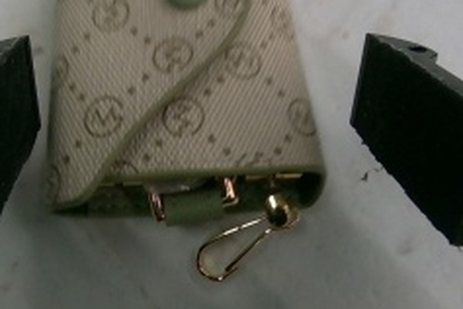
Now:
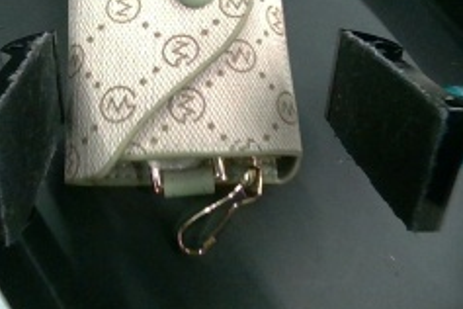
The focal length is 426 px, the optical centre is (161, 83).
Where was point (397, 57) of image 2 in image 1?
on the gripper
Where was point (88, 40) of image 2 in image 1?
moved
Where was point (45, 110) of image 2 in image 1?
on the gripper
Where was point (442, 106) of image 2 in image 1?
on the gripper
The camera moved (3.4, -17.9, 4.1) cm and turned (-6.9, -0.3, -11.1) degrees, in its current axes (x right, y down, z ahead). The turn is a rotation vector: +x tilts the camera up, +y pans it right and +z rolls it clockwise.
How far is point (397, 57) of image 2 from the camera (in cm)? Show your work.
Same point in image 1: it moves with the camera, so can't triangulate
Depth by eye ≈ 8.7 cm
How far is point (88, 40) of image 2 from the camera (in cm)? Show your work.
Same point in image 1: it moved, so can't triangulate
Depth by eye ≈ 9.4 cm
